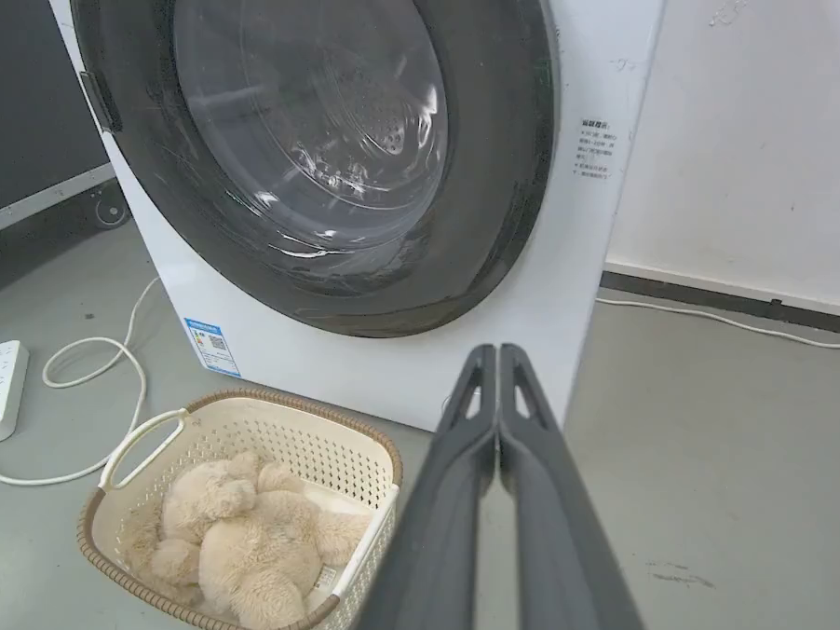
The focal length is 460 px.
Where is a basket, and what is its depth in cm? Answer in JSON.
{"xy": [342, 455], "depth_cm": 58.1}
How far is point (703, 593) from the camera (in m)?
0.56
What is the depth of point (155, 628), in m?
0.50
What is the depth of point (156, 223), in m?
0.59
